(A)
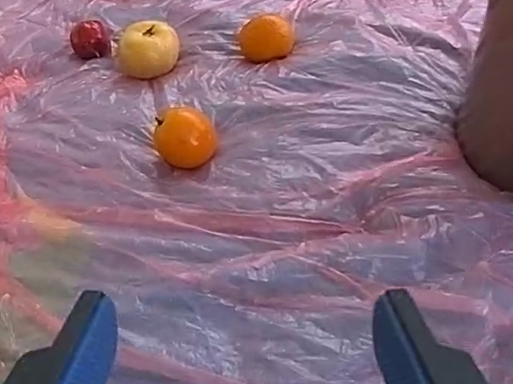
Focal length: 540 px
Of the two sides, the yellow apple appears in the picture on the left.
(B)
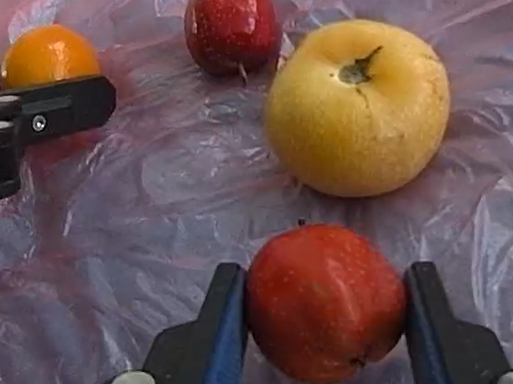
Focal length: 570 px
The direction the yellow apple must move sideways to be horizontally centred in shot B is left.
